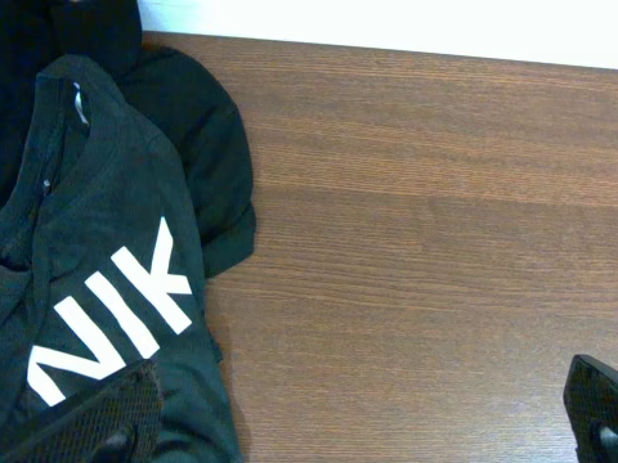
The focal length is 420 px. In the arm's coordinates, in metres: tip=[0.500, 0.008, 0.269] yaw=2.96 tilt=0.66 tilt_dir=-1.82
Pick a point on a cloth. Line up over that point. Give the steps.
Cloth: pixel (80, 277)
Going straight down, the gripper lands at: (347, 334)
Error right in the image ≈ -0.221 m
Error up in the image ≈ 0.044 m
Image right, in the arm's axes = (cos(yaw), sin(yaw)) = (cos(2.96), sin(2.96)) = (-0.984, 0.181)
Image up, in the arm's axes = (-sin(yaw), cos(yaw)) = (-0.181, -0.984)
Move = error right × image right + error up × image up = -0.221 × (-0.984, 0.181) + 0.044 × (-0.181, -0.984) = (0.209, -0.083) m
Target = tip + move = (0.500, 0.008) + (0.209, -0.083) = (0.709, -0.075) m
Length of the move = √(0.209² + (-0.083)²) = 0.225 m
Already lined up (within 0.02 m)? 0.225 ≥ 0.02, so no
